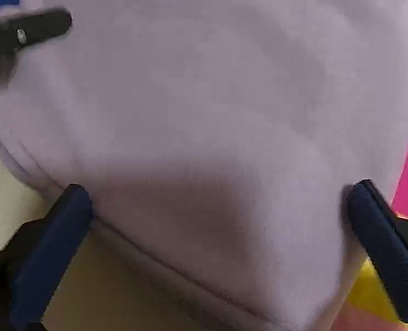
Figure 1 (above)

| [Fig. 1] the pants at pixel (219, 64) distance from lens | 14.1 cm |
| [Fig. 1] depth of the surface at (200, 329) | 11.7 cm |
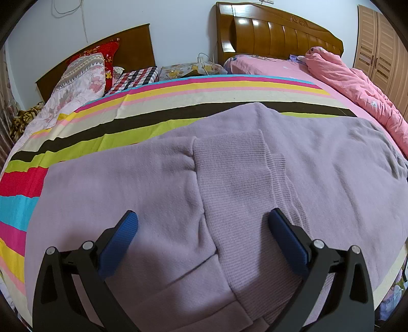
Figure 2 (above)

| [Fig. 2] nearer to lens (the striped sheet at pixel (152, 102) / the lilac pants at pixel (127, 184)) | The lilac pants |
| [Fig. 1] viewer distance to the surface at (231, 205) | 10.5 cm |
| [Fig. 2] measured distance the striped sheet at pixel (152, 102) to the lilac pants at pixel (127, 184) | 21.2 cm |
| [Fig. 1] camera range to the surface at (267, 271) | 9.4 cm |
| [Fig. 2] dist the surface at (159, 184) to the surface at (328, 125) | 25.5 cm |
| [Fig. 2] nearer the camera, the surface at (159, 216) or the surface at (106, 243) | The surface at (106, 243) |
